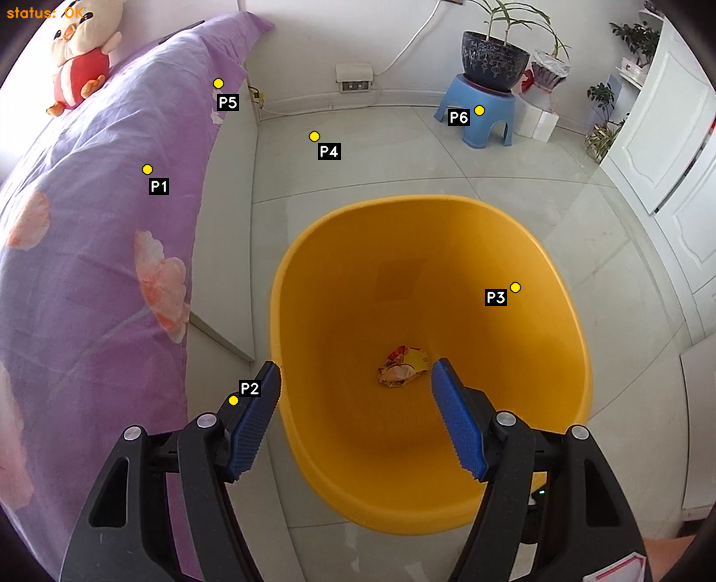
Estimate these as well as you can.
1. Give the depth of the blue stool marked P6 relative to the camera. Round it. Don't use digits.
Seventy-four centimetres.
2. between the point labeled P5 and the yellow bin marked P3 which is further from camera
The point labeled P5.
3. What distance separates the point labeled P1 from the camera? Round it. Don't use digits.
Fourteen centimetres.
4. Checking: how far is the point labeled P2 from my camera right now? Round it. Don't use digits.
Eight centimetres.
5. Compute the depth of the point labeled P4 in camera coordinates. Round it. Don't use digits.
Eighty-five centimetres.
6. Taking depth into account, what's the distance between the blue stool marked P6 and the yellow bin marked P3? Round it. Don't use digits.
Eighty-eight centimetres.
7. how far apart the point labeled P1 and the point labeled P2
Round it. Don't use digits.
Eighteen centimetres.
